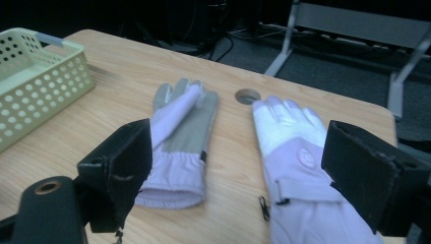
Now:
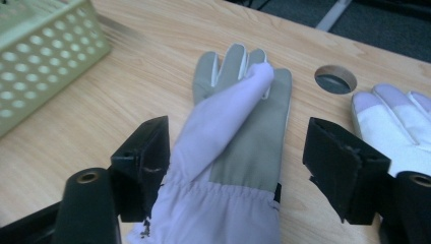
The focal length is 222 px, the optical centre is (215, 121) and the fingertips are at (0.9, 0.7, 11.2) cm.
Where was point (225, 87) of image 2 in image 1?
[171, 101]
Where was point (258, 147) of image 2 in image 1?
[192, 133]
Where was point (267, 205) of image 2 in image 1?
[195, 160]
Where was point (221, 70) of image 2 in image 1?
[172, 93]
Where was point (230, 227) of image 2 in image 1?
[172, 171]
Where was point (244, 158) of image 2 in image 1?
[183, 139]
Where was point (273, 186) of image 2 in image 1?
[200, 151]
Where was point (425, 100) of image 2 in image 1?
[292, 103]
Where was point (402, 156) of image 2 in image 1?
[270, 129]
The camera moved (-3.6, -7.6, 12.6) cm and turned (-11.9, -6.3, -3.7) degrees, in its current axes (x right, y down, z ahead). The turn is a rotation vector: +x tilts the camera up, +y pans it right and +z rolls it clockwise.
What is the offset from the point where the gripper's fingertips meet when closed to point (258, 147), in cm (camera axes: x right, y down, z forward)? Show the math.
Match in image 1: (192, 133)
Lens distortion: small
Without the rotation = (192, 133) rotated by (11.9, 6.3, 3.7) degrees = (217, 86)
Shift in y = 86 - 147 = -61 px
Pixels from centre = 86 - 121 = -35 px
Depth = (focal length * move down - pixels from centre * move ahead) / shift = (222 * (-7.6) - (-35) * 12.6) / (-61) = (-1687.2 - (-441)) / (-61) = -1246.2 / (-61) = 20.4 cm
Right of the camera = (x - centre x) * depth / focal length = (258 - 215) * 20.4 / 222 = 4.0 cm
Down from the camera = (y - centre y) * depth / focal length = (147 - 121) * 20.4 / 222 = 2.4 cm
Offset = (right, down, depth) - fingertips = (4.0, 2.4, 20.4) - (0.9, 0.7, 11.2) = (3.1, 1.7, 9.2) cm
If I closed now, would that point be between the fingertips? no
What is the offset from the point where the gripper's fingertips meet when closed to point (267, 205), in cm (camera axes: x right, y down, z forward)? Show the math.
Match in image 1: (195, 160)
Lens distortion: small
Without the rotation = (195, 160) rotated by (11.9, 6.3, 3.7) degrees = (219, 113)
Shift in y = 113 - 205 = -92 px
Pixels from centre = 113 - 121 = -8 px
Depth = (focal length * move down - pixels from centre * move ahead) / shift = (222 * (-7.6) - (-8) * 12.6) / (-92) = (-1687.2 - (-100.8)) / (-92) = -1586.4 / (-92) = 17.2 cm
Right of the camera = (x - centre x) * depth / focal length = (267 - 215) * 17.2 / 222 = 4.0 cm
Down from the camera = (y - centre y) * depth / focal length = (205 - 121) * 17.2 / 222 = 6.5 cm
Offset = (right, down, depth) - fingertips = (4.0, 6.5, 17.2) - (0.9, 0.7, 11.2) = (3.1, 5.8, 6.0) cm
If I closed now, would that point be between the fingertips? no
